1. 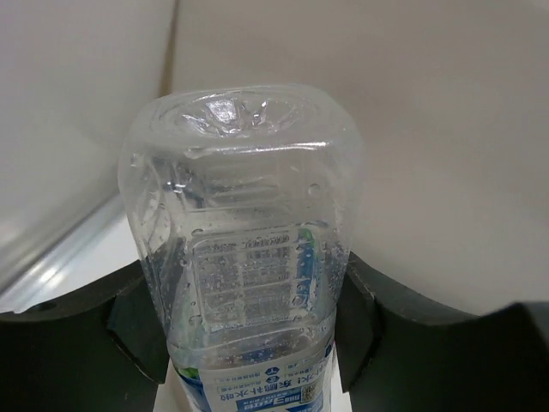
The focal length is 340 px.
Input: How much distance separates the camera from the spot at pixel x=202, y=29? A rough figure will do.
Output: 56 cm
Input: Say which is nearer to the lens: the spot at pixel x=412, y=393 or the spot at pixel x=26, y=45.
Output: the spot at pixel x=412, y=393
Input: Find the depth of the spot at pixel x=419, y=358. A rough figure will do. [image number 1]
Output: 6 cm
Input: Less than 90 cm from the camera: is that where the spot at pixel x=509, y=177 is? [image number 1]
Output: yes
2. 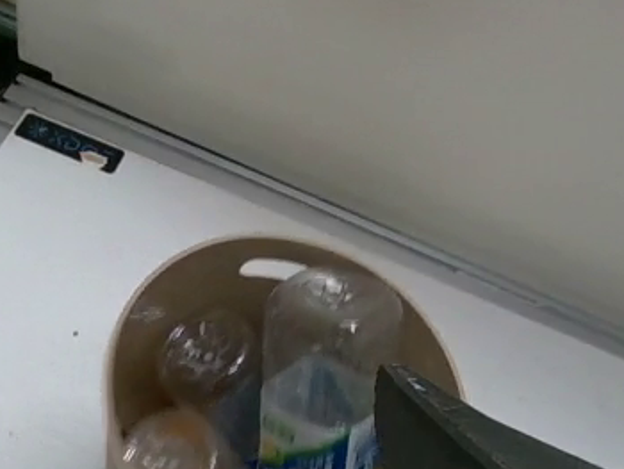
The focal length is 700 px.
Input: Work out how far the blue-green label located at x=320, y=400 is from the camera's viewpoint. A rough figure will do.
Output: 38 cm
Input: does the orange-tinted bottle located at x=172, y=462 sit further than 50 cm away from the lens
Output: no
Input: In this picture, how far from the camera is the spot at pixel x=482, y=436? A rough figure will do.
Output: 10 cm
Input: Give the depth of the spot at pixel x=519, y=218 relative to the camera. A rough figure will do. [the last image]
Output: 72 cm
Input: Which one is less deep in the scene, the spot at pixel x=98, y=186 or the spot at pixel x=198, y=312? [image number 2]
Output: the spot at pixel x=198, y=312
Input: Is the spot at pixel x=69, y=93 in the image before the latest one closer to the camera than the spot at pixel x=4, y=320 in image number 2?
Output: yes
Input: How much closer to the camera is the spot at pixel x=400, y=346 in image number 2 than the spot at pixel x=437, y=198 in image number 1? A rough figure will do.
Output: 16 cm
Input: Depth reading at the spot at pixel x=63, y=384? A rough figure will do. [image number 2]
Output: 56 cm
